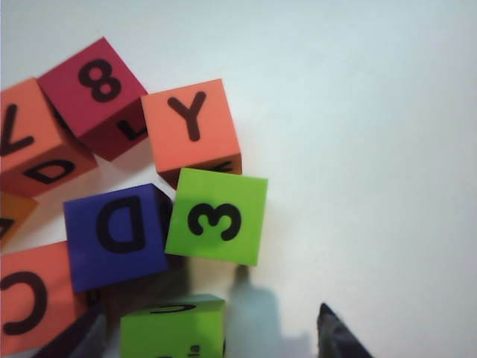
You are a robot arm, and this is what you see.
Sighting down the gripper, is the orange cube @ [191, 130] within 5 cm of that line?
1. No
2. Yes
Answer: 2.
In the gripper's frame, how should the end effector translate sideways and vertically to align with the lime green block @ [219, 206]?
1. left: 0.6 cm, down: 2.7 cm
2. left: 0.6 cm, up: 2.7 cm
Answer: 1.
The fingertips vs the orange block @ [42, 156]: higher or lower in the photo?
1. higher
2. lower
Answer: 2.
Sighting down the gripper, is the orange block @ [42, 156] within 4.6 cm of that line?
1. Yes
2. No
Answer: 2.
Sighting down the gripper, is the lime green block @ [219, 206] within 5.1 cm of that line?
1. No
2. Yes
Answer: 2.
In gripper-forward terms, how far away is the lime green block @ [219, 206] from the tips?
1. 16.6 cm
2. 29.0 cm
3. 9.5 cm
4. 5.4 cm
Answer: 3.
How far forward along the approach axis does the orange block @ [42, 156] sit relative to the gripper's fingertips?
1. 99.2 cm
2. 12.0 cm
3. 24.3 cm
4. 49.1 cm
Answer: 2.
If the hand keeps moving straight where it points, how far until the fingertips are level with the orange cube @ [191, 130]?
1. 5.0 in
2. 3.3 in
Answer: 1.
